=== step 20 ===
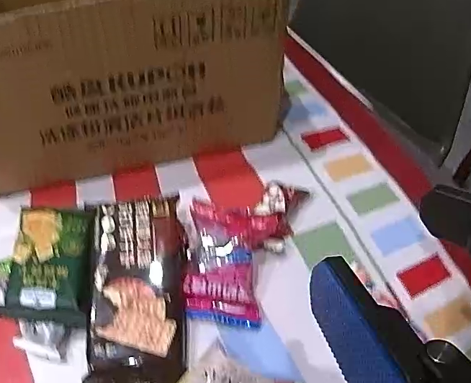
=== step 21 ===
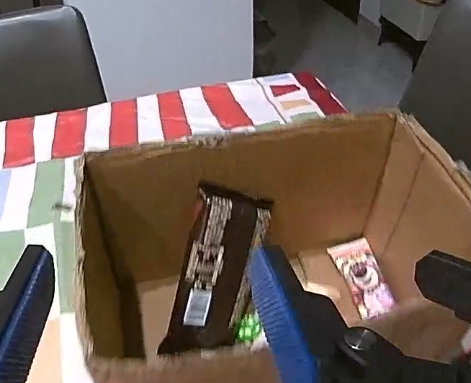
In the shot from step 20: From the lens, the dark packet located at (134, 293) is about 24.4 centimeters away.
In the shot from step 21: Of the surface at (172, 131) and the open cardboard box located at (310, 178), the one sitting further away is the surface at (172, 131).
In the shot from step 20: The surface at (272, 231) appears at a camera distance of 27.9 centimeters.
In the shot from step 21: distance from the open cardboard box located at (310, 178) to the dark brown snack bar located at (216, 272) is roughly 9.5 centimeters
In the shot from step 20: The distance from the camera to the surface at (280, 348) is 25.0 centimeters.
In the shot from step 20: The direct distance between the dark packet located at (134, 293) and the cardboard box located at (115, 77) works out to 13.3 centimeters.
